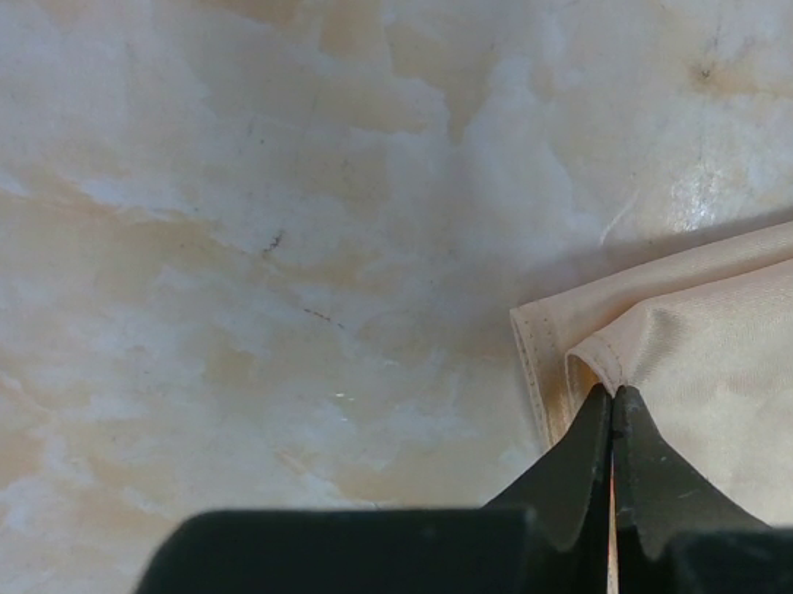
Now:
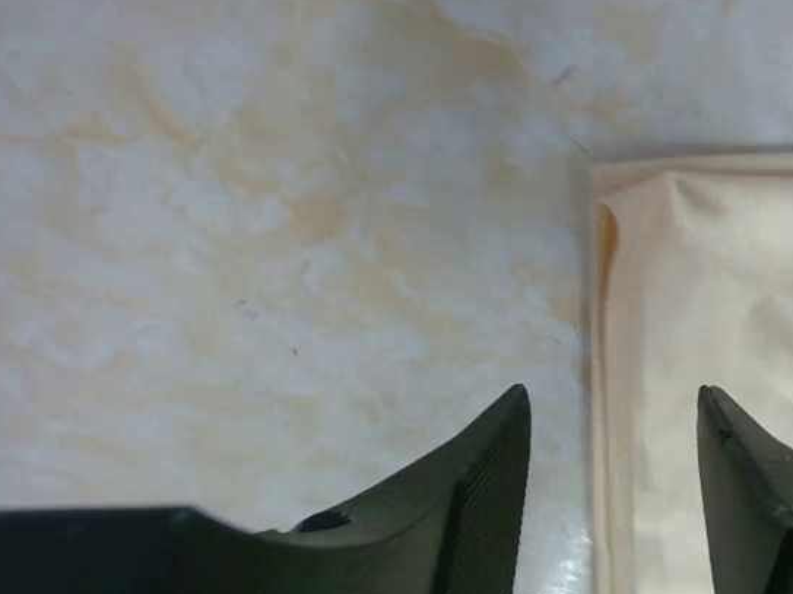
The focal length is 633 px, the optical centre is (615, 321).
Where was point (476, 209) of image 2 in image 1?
[210, 405]
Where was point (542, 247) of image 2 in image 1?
[307, 429]
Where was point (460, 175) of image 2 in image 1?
[177, 374]
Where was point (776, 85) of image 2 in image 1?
[541, 207]
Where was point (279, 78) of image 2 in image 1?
out of view
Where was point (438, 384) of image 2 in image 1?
hidden
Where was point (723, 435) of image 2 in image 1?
on the gripper
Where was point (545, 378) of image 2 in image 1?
hidden
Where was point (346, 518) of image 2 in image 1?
on the gripper
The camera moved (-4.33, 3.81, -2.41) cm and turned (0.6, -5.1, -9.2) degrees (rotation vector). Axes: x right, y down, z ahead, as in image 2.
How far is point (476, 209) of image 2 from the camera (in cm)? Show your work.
In image 1: (210, 405)
Lens distortion: small
Corrected for the turn = (210, 405) rotated by (-0.6, 5.1, 9.2) degrees = (277, 349)
Parallax in x = 277 - 476 = -199 px
Pixels from centre = 277 - 615 = -338 px
Depth = (focal length · move right - pixels from centre · move ahead) / parallax = (633 · (-4.33) - (-338) · (-2.41)) / (-199) = (-2740.89 - 814.58) / (-199) = -3555.47 / (-199) = 17.9 cm
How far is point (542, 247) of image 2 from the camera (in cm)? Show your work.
In image 1: (307, 429)
Lens distortion: small
Corrected for the turn = (307, 429) rotated by (-0.6, 5.1, 9.2) degrees = (360, 387)
Parallax in x = 360 - 542 = -182 px
Pixels from centre = 360 - 615 = -255 px
Depth = (focal length · move right - pixels from centre · move ahead) / parallax = (633 · (-4.33) - (-255) · (-2.41)) / (-182) = (-2740.89 - 614.55) / (-182) = -3355.44 / (-182) = 18.4 cm
